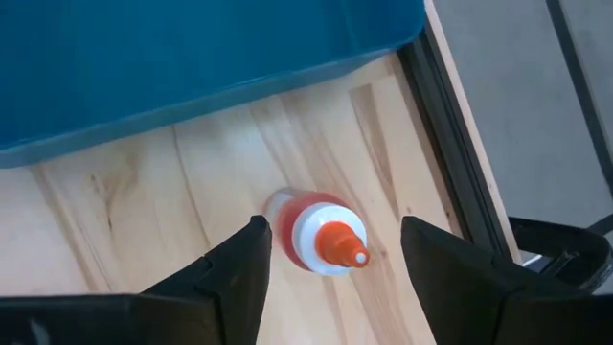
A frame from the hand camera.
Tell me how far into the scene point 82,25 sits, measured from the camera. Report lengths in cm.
Around 18.3 centimeters
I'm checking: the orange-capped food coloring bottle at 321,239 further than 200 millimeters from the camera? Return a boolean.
False
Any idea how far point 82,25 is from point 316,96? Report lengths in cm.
Around 14.9 centimeters
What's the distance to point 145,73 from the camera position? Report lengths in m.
Around 0.190 meters
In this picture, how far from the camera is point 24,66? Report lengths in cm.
Around 17.5 centimeters
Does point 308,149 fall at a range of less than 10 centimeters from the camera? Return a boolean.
False
